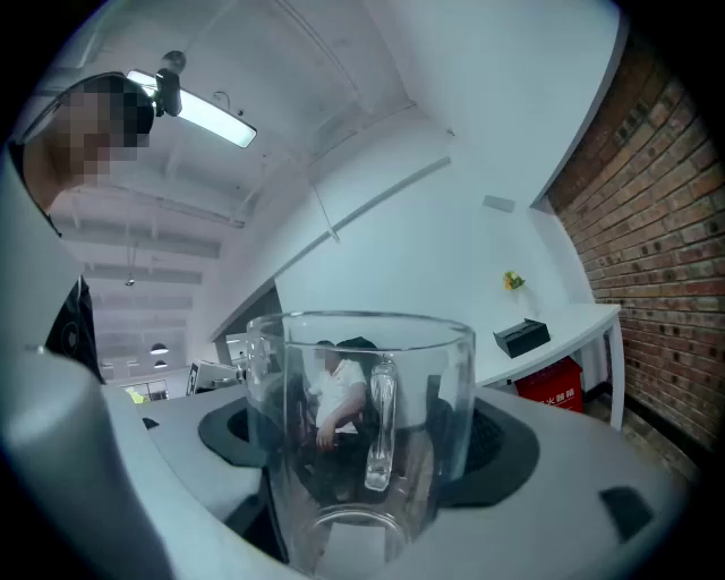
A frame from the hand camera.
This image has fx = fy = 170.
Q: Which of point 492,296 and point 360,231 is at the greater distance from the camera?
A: point 360,231
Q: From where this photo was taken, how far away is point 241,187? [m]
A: 1.88 m, roughly.
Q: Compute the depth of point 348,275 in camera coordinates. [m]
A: Its depth is about 1.51 m.
